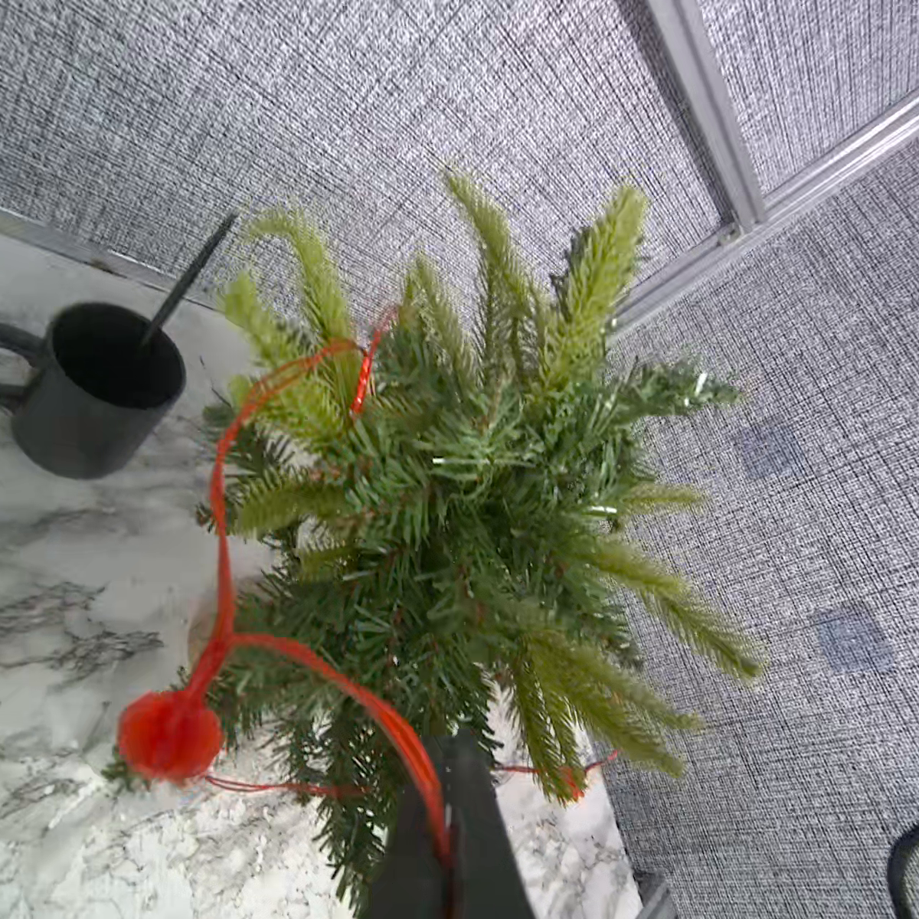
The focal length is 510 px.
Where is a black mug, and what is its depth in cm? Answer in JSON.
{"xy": [81, 432], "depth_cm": 33.0}
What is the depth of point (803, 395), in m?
0.67
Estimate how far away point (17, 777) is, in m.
0.29
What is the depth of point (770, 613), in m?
0.66
